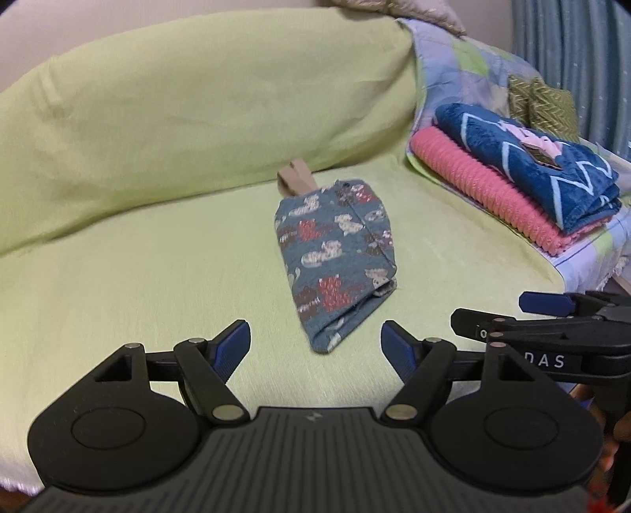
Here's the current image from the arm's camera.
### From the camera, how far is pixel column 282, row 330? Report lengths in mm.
336 millimetres

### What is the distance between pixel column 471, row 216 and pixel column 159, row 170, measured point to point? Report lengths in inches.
25.8 inches

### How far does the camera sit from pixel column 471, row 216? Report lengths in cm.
55.5 centimetres

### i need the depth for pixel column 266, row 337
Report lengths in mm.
330 millimetres

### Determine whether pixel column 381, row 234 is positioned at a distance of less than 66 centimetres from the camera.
Yes

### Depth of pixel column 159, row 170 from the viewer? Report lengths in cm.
54.1 centimetres

